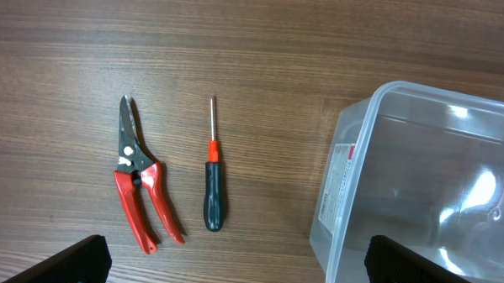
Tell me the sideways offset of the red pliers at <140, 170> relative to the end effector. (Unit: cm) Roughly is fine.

left by 11 cm

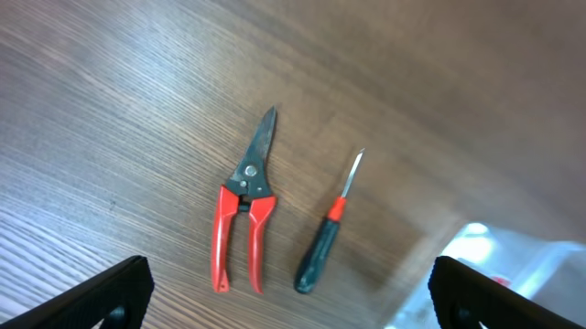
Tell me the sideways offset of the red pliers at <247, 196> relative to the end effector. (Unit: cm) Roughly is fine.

left by 4 cm

